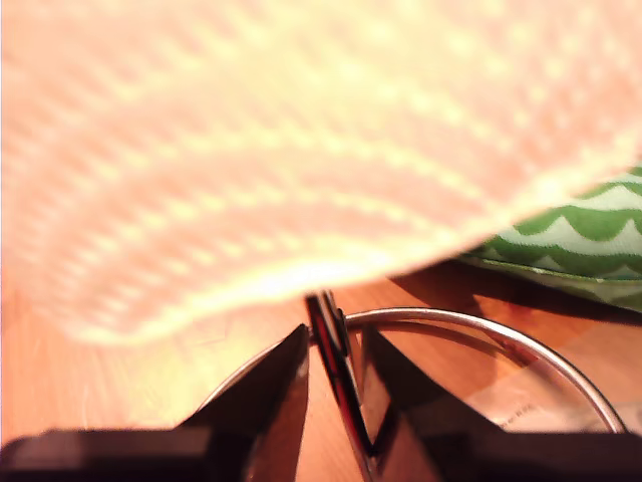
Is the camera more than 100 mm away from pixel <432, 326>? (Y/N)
Y
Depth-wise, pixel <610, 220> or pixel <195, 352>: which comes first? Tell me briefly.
Out of pixel <610, 220> and pixel <195, 352>, closest to the camera is pixel <610, 220>.
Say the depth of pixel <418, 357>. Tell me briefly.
The camera sees pixel <418, 357> at a depth of 175 mm.
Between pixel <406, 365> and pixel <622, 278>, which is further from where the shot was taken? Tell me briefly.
Out of pixel <622, 278> and pixel <406, 365>, the one further from the camera is pixel <622, 278>.
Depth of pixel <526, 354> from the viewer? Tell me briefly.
From the viewpoint of this photo, pixel <526, 354> is 167 mm away.
